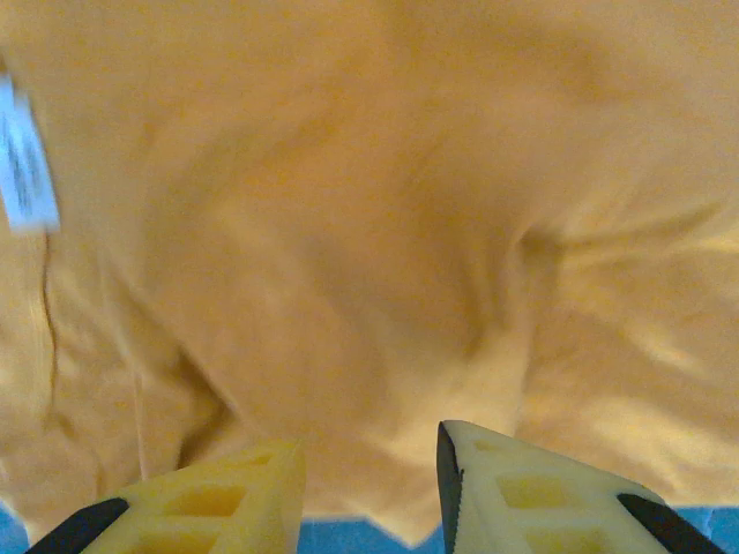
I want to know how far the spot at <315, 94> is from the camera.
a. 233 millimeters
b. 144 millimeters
b
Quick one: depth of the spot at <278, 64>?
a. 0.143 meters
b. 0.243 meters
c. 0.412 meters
a
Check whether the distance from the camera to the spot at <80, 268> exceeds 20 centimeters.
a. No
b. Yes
a
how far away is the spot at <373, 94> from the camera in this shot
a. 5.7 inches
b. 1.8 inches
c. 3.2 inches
a
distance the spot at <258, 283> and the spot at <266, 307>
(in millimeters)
9 millimeters
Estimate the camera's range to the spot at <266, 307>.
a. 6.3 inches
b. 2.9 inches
a
